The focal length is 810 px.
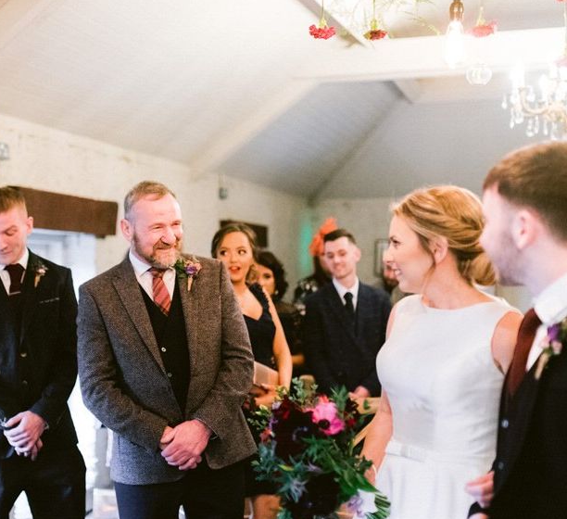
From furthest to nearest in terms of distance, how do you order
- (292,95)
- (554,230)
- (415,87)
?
(415,87) > (292,95) > (554,230)

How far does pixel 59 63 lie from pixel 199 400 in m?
2.41

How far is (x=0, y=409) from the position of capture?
9.92 ft

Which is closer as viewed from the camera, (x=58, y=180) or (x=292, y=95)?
(x=58, y=180)

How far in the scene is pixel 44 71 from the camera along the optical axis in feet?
14.1

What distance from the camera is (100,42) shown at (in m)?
4.33

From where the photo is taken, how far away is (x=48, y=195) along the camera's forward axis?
4767mm

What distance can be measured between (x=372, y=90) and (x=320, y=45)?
6.93 feet

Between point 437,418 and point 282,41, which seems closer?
point 437,418

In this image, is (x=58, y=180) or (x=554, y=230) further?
(x=58, y=180)

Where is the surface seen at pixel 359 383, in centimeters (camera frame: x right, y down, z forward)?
(43, 69, 453)

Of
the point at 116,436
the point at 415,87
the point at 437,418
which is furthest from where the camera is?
the point at 415,87

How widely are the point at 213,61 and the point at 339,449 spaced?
3899mm

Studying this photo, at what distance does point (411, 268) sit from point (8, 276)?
1763mm

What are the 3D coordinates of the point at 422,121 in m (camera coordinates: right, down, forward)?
(1.54, -1.53, 9.06)

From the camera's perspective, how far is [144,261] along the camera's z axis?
2.71 metres

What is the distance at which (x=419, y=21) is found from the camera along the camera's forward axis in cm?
632

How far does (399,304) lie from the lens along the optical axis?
2338mm

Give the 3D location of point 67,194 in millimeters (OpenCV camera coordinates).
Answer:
(-1339, -404, 5033)

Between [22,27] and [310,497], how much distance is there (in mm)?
2691

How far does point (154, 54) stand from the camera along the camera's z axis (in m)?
4.79

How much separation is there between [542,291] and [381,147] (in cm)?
823

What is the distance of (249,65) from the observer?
5709 mm
